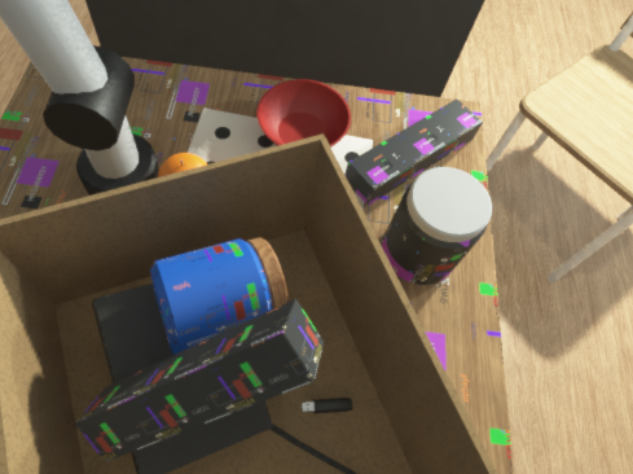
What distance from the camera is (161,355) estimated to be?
1.441ft

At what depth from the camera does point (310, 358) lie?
32.5cm

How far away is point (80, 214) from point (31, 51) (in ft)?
0.470

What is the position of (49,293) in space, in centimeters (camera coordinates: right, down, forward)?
(-27.2, 5.8, 49.9)

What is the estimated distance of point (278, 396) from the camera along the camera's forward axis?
0.508 m

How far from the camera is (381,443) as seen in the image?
19.63 inches

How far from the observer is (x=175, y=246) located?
20.40 inches

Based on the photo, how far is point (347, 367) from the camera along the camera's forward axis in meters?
0.530

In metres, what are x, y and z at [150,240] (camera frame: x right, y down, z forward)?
(-0.163, 0.003, 0.488)

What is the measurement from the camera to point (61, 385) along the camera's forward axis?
18.30 inches

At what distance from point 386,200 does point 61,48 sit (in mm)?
394

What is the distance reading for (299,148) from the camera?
455 mm

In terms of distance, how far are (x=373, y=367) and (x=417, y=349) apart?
0.412 ft

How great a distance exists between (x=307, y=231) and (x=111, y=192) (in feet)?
0.800

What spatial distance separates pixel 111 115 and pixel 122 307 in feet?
0.597

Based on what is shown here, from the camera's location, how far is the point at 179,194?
44.2cm

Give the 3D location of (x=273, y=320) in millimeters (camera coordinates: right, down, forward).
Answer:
(-28, 56, 334)
